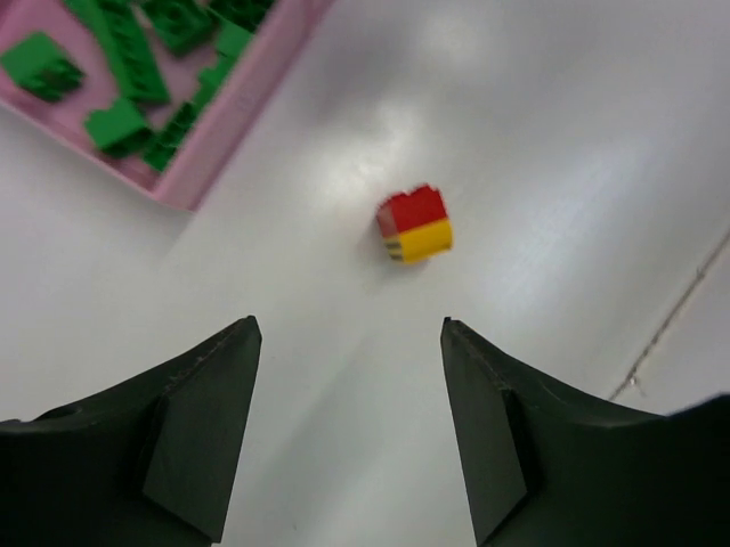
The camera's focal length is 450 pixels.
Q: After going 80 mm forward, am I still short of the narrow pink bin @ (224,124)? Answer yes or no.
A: Yes.
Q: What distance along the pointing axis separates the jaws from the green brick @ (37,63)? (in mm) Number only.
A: 179
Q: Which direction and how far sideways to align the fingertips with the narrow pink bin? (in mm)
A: 76 to the left
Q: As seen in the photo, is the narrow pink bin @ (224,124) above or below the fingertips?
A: Above.
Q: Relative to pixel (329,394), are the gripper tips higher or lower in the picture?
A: Higher.
